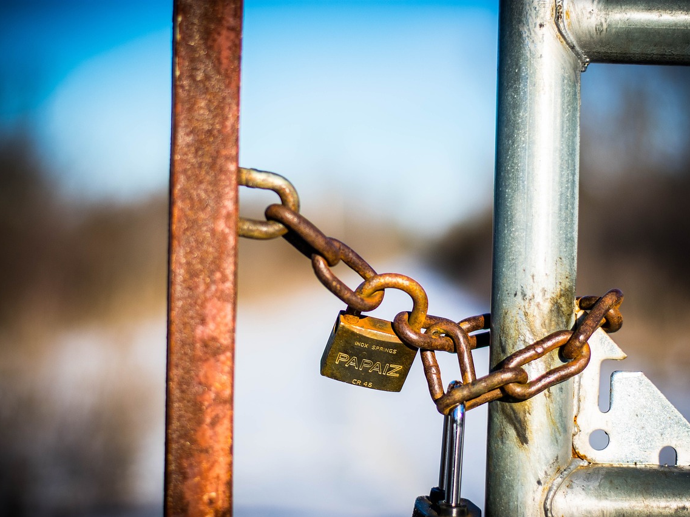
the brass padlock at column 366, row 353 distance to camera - 39.0 cm
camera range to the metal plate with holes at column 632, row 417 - 39.8 cm
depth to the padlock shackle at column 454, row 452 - 37.4 cm
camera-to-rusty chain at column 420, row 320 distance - 37.3 cm
